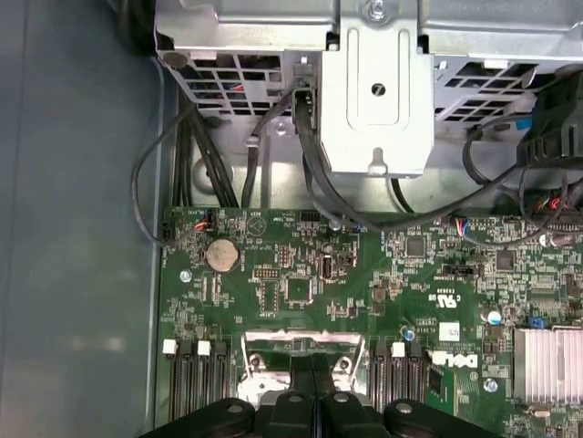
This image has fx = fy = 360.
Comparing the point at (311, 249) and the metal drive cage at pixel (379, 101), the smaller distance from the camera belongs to the metal drive cage at pixel (379, 101).
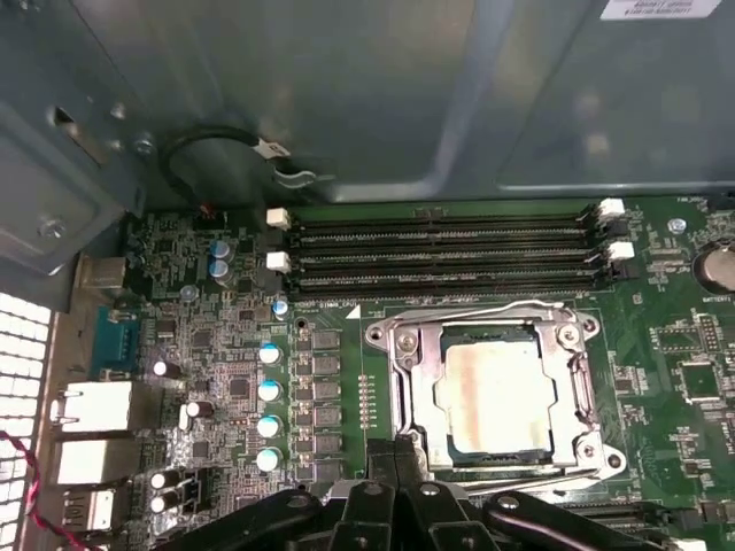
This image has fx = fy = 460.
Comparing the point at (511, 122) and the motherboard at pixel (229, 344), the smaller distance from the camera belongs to the point at (511, 122).
